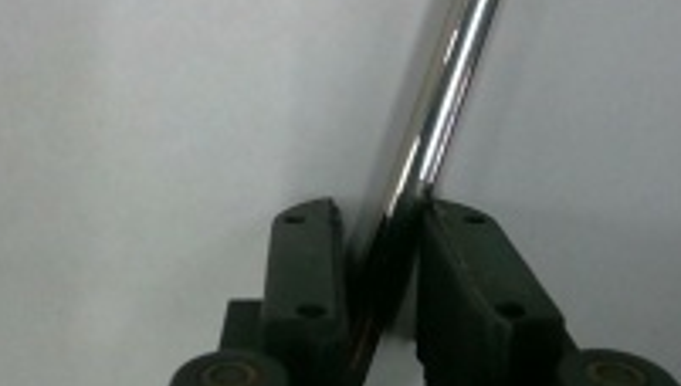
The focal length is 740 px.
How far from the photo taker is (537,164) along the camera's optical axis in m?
0.106

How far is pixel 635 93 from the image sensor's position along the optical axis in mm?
104

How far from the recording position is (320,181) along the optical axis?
105mm

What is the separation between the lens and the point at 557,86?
0.339 feet

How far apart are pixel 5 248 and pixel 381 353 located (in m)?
0.056

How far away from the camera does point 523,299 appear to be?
0.236ft

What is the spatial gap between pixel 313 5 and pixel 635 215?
5.5cm

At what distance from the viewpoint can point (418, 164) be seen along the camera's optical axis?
0.342 feet

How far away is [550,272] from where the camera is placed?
0.360ft

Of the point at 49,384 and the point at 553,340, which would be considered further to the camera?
the point at 49,384

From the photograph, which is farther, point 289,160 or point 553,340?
point 289,160

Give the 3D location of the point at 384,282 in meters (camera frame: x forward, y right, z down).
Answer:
(0.097, 0.006, 0.012)

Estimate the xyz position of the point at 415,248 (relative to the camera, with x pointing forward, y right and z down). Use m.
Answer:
(0.097, 0.010, 0.007)

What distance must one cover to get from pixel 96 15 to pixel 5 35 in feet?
0.042

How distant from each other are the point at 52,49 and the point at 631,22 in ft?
0.259

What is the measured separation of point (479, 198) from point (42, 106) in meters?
0.063

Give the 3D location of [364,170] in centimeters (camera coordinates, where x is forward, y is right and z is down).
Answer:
(10.4, 0.3, -0.3)

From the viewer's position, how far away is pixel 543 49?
0.102 metres

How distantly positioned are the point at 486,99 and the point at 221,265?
4.5 cm

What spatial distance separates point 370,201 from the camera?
101 millimetres
